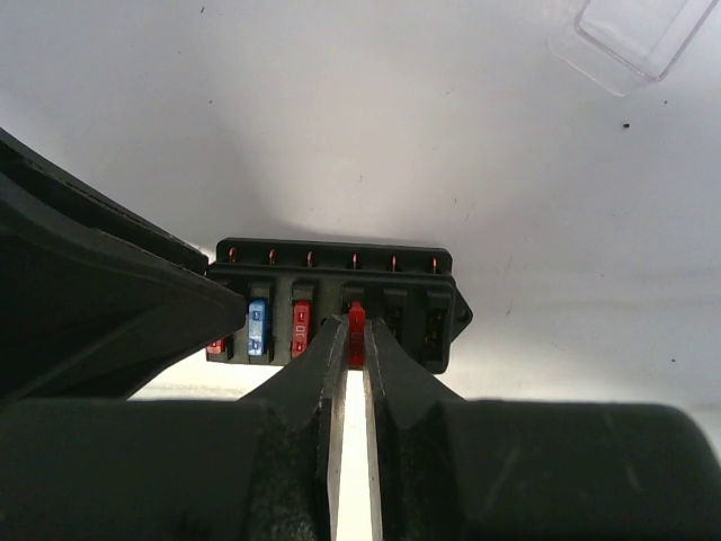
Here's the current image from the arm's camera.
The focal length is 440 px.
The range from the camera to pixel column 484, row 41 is 17 centimeters.
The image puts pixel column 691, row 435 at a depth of 3 centimeters.
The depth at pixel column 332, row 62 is 17 centimeters.
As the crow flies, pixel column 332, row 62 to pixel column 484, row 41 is 6 centimeters.
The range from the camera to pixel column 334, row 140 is 17 centimeters.
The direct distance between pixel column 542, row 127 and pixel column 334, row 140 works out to 8 centimeters.
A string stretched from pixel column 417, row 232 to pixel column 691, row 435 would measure 15 centimeters.
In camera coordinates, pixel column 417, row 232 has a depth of 18 centimeters.
